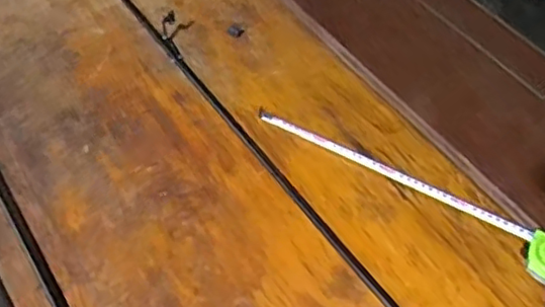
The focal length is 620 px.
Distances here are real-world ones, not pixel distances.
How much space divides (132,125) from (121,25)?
20.9 cm

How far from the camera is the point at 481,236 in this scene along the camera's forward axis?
2.702ft

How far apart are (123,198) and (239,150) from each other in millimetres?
173

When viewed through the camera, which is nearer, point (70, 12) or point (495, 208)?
point (495, 208)

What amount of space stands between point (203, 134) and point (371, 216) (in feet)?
0.850

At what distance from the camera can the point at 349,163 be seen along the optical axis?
0.874 meters

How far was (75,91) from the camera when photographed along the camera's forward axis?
91.7 cm

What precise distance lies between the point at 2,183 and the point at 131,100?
0.720 ft

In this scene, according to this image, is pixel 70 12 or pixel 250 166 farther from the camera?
pixel 70 12

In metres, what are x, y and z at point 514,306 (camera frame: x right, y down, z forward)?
(0.286, 0.181, 0.780)

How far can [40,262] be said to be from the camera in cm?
76.1

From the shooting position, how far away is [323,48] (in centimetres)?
98.6

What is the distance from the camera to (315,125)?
2.999ft

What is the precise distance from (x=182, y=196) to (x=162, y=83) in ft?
0.674

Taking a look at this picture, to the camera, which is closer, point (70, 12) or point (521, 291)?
point (521, 291)

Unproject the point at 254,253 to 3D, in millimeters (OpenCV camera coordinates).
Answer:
(-25, 125, 792)

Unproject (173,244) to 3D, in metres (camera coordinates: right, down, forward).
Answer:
(-0.127, 0.115, 0.788)

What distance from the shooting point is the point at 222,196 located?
823 millimetres

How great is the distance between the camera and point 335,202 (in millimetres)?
840

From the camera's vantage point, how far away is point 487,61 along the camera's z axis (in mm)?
1047

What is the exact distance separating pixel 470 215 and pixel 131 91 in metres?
0.508
